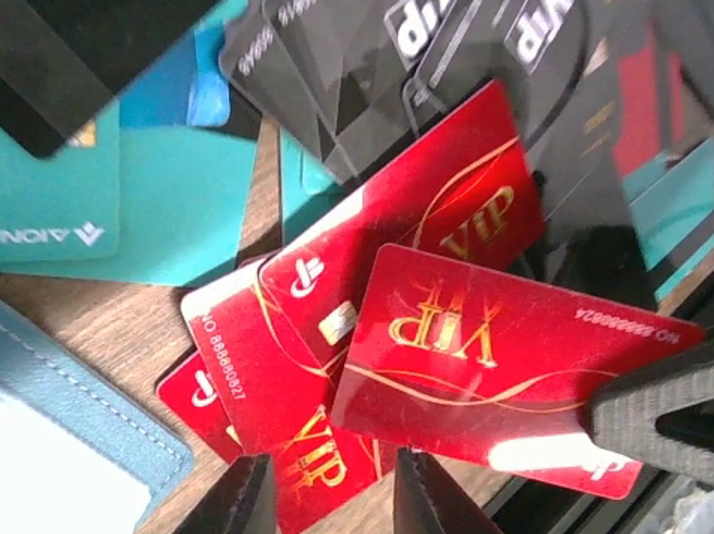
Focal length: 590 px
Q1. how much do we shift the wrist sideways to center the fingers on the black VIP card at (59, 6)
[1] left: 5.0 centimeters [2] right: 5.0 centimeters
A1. 1

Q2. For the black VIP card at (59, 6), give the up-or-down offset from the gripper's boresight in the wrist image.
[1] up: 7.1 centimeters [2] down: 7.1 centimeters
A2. 1

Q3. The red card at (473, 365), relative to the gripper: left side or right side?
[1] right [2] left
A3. 1

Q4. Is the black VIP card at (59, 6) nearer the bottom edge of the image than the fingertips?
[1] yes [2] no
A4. 2

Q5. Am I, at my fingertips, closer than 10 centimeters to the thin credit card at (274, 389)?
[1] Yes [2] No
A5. 1

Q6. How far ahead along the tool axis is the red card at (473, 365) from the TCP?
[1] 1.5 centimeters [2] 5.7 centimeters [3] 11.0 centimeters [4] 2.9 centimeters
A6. 2

